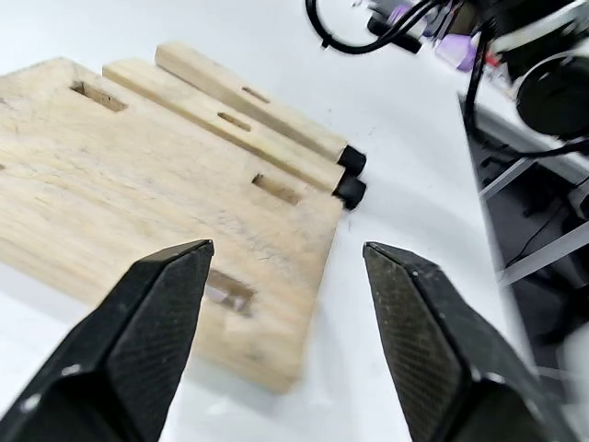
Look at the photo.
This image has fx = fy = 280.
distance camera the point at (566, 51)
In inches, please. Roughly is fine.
~7 inches.
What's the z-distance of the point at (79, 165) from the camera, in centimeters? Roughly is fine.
~16 centimeters.
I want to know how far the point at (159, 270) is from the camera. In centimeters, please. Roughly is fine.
~7 centimeters.
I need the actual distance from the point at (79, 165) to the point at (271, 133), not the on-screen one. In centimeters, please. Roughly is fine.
~15 centimeters.
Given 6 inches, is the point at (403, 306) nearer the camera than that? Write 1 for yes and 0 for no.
1
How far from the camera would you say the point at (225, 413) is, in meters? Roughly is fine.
~0.13 meters.
